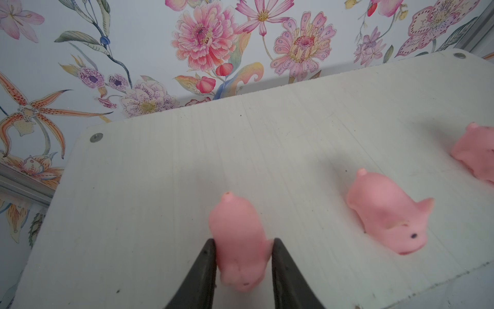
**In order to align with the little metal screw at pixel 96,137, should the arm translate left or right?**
left

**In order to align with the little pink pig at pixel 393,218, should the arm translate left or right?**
right

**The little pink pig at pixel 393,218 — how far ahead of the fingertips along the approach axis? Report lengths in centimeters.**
0.9 cm

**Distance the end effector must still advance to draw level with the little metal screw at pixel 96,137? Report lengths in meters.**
0.104 m

